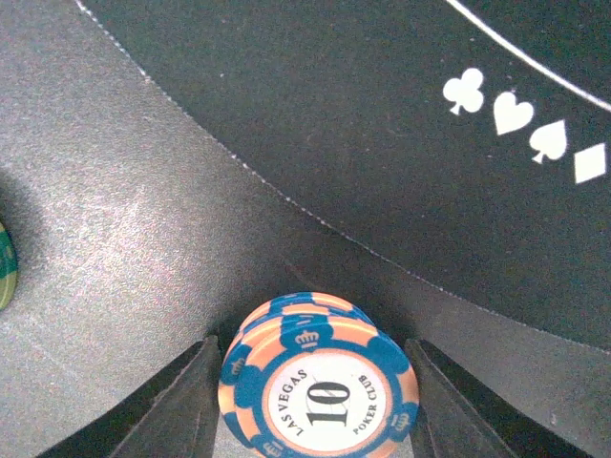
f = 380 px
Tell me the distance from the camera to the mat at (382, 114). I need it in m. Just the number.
0.078

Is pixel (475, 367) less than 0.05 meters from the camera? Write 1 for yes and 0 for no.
0

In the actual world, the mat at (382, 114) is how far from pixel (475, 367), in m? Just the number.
0.069

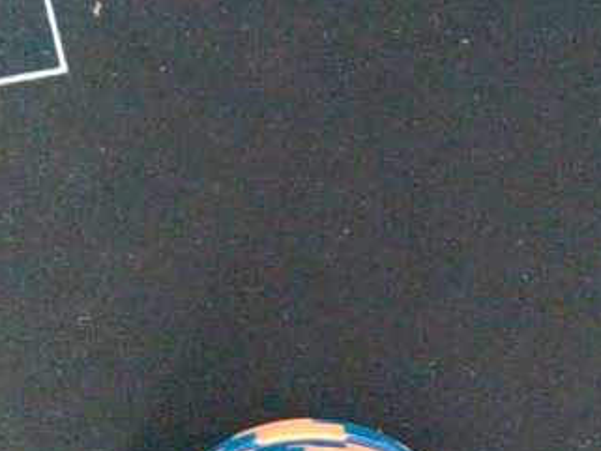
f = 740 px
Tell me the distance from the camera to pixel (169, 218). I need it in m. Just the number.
0.088

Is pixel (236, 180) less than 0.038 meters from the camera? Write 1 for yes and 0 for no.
0

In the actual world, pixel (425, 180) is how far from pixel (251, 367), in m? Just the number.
0.032

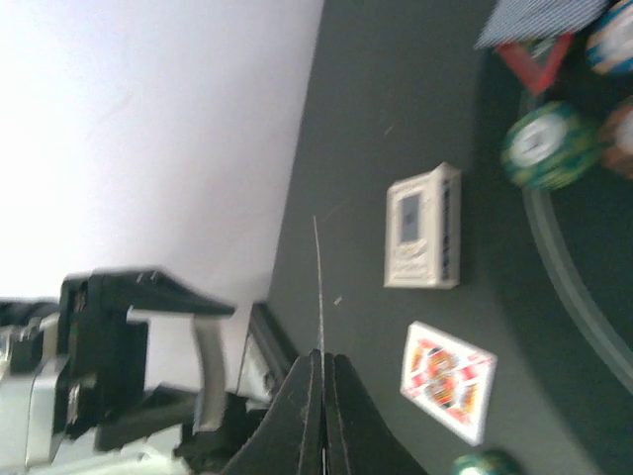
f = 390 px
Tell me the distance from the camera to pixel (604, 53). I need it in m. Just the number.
0.197

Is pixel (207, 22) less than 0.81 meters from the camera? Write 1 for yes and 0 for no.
1

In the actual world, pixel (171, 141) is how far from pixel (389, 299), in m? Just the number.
0.474

